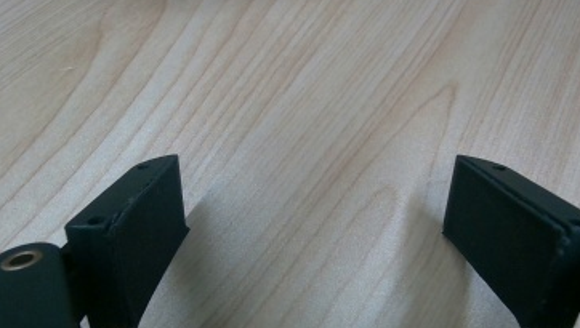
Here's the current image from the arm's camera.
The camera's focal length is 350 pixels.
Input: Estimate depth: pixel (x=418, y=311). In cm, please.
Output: 9.2cm.
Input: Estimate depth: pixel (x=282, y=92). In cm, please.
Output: 12.5cm.
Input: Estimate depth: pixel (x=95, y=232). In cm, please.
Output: 5.8cm.
